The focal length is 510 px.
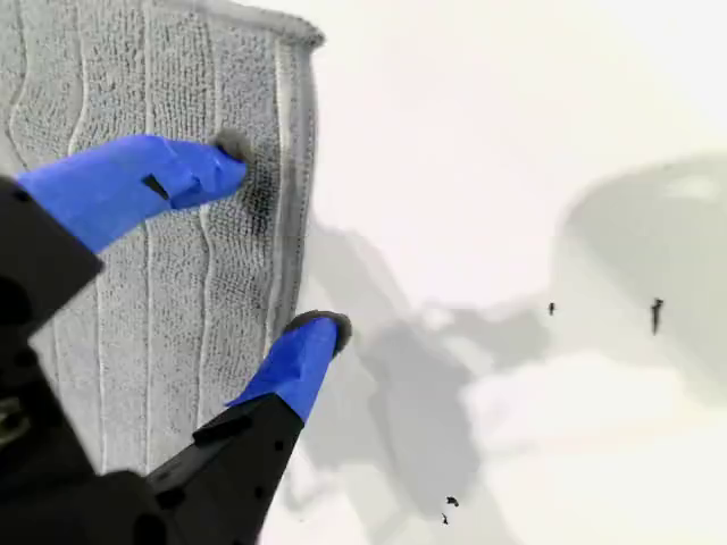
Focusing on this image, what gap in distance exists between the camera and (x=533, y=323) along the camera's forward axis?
0.13m

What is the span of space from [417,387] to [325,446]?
0.04 m

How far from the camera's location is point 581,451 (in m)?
0.14

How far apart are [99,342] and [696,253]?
0.19m

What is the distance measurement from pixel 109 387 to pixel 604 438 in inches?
6.95

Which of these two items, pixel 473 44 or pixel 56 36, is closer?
pixel 473 44

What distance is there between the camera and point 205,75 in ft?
0.45

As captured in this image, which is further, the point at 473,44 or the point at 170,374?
the point at 170,374

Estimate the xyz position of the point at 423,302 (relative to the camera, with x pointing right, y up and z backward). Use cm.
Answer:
(1.5, -0.8, -14.1)

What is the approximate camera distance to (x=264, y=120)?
134mm

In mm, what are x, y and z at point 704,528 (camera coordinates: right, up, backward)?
(89, -68, -135)

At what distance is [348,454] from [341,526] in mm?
38

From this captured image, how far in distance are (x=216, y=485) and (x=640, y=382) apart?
10.1 cm

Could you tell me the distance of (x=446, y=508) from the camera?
16.4 cm

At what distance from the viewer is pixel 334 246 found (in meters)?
0.14

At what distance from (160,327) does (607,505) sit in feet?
0.49

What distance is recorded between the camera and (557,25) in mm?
100

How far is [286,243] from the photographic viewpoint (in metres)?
0.15

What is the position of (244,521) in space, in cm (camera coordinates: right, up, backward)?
(-2.1, -4.2, -8.7)

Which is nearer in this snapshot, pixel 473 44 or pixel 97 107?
pixel 473 44

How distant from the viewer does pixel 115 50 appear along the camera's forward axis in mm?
142
